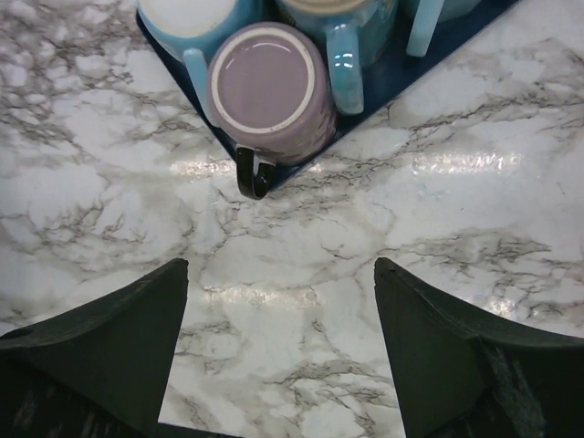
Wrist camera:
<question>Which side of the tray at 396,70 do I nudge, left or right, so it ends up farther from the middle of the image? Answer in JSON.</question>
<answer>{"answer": "left"}</answer>
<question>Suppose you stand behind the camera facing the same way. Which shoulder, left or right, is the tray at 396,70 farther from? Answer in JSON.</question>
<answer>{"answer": "left"}</answer>
